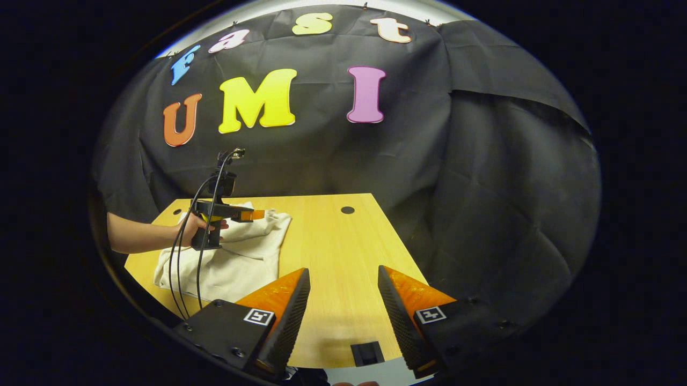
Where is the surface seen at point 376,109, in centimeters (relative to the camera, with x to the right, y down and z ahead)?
(13.9, -43.2, 64.0)

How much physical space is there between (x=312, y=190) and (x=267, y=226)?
1.074 feet

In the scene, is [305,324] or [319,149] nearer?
[305,324]

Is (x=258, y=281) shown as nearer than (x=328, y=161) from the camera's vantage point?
Yes

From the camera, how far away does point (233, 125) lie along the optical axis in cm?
56.8

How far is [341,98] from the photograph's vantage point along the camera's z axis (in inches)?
23.67

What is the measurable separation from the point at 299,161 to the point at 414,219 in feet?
2.302

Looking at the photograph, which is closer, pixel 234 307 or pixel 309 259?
pixel 234 307

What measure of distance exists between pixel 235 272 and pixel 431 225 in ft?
2.909

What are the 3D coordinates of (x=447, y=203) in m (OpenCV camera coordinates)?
(0.491, 0.035, 0.713)

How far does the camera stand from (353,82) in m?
0.567

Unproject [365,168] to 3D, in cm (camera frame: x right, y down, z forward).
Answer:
(9.8, -15.5, 77.9)

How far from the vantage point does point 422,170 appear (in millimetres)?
783

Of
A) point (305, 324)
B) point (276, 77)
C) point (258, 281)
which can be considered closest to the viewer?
point (305, 324)

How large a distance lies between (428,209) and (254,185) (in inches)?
35.25

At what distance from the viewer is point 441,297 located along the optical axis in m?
0.081

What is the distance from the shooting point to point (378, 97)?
0.611 m

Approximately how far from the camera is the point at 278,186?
0.757 meters

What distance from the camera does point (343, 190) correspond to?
32.46 inches

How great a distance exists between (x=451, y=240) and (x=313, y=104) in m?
0.914

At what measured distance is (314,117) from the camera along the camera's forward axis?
62.6 centimetres

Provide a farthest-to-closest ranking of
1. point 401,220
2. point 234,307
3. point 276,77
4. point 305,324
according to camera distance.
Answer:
point 401,220 → point 276,77 → point 305,324 → point 234,307

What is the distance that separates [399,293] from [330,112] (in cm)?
71.6
